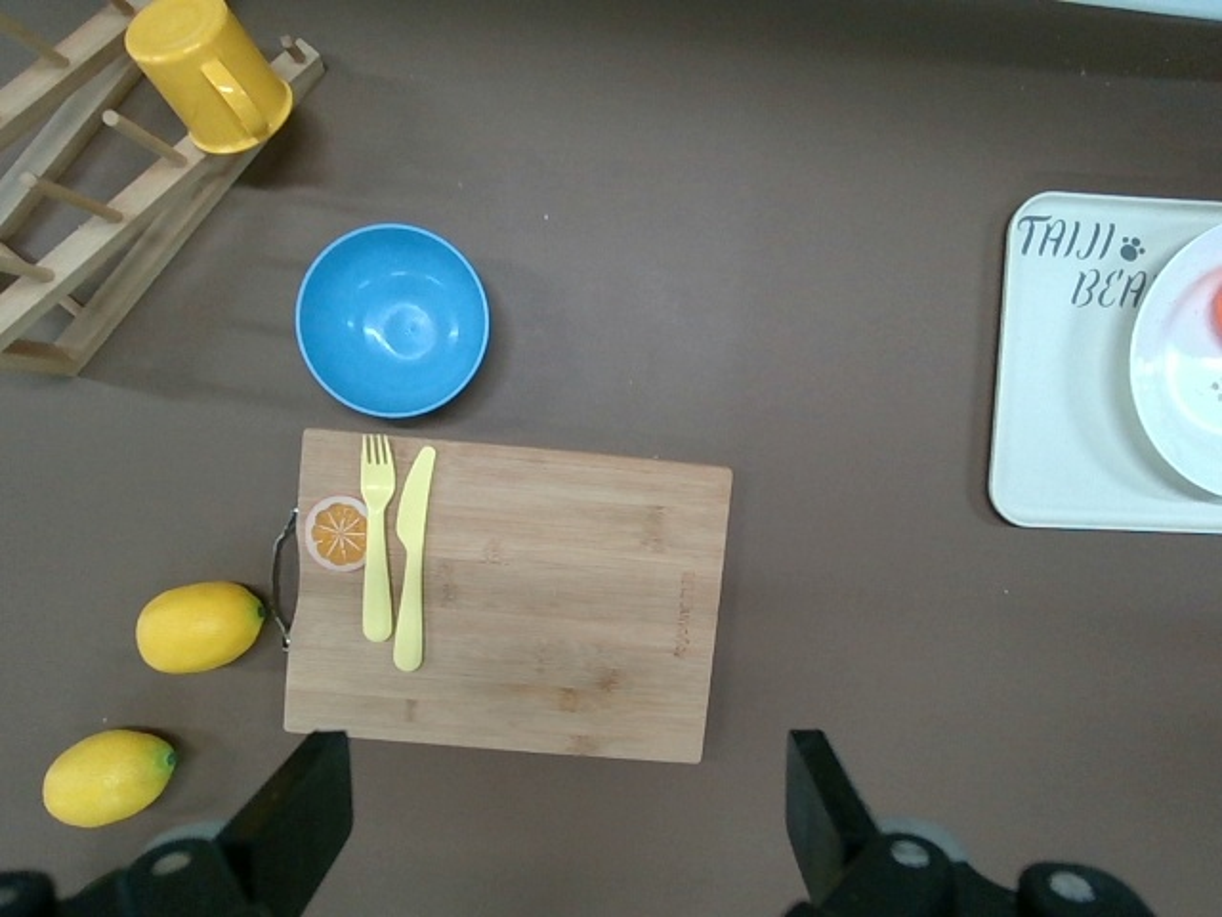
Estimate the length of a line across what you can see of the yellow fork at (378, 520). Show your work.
Real size ≈ 15.7 cm
Opposite edges: (378, 436), (378, 640)
Apparent size = 640 − 436 = 204 px
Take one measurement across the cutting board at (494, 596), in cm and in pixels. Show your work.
Real size ≈ 32.4 cm
Opposite edges: (299, 579), (716, 617)
Apparent size = √((716 − 299)² + (617 − 579)²) = 419 px
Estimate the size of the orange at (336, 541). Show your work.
Real size ≈ 5.7 cm
Opposite edges: (336, 495), (336, 570)
Apparent size = 570 − 495 = 75 px
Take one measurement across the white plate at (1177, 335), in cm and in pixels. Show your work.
Real size ≈ 17.3 cm
Opposite edges: (1176, 255), (1176, 470)
Apparent size = 470 − 255 = 215 px
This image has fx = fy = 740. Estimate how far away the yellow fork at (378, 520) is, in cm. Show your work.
Depth = focal length × real size / apparent size = 740 × 15.7 / 204 = 57.0 cm
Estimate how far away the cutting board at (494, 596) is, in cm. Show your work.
Depth = focal length × real size / apparent size = 740 × 32.4 / 419 = 57.2 cm
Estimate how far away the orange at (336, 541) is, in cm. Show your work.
Depth = focal length × real size / apparent size = 740 × 5.7 / 75 = 56.2 cm
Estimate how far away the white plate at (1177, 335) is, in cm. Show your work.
Depth = focal length × real size / apparent size = 740 × 17.3 / 215 = 59.5 cm
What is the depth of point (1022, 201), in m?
0.585
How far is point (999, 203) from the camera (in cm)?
58.4
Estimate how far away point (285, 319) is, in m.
0.565
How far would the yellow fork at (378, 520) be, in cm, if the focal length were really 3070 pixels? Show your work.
Depth = focal length × real size / apparent size = 3070 × 15.7 / 204 = 236.3 cm
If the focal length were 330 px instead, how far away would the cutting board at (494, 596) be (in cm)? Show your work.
Depth = focal length × real size / apparent size = 330 × 32.4 / 419 = 25.5 cm
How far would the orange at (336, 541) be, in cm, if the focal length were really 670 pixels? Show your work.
Depth = focal length × real size / apparent size = 670 × 5.7 / 75 = 50.9 cm
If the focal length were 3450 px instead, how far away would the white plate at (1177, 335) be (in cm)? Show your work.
Depth = focal length × real size / apparent size = 3450 × 17.3 / 215 = 277.6 cm
